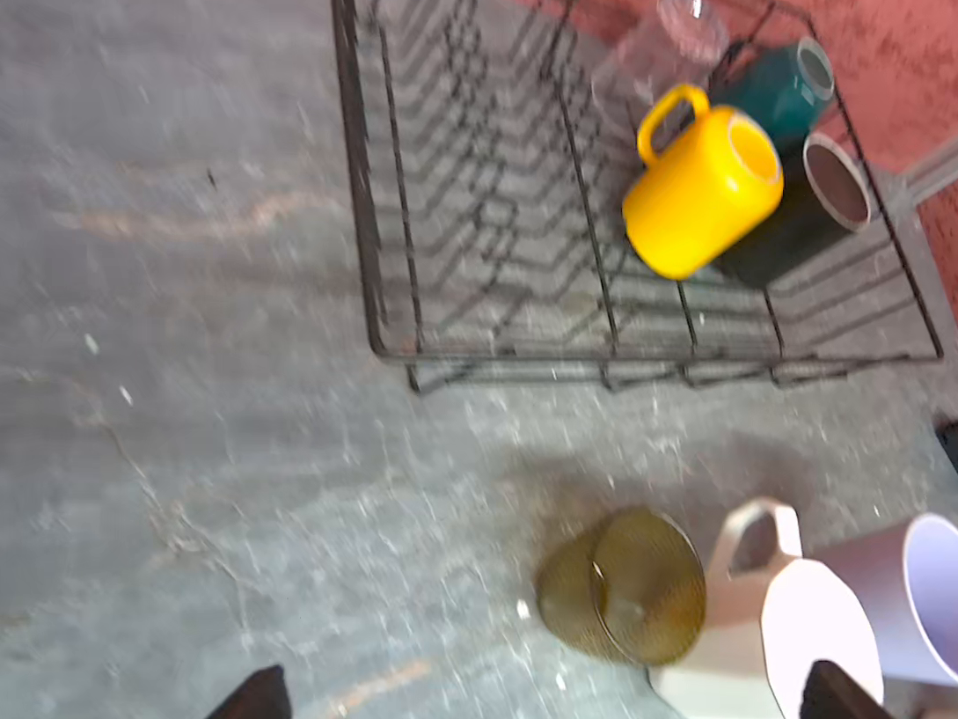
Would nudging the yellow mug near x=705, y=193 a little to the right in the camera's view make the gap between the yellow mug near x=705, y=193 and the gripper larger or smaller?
larger

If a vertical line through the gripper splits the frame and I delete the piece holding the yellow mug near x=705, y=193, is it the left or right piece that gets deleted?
right

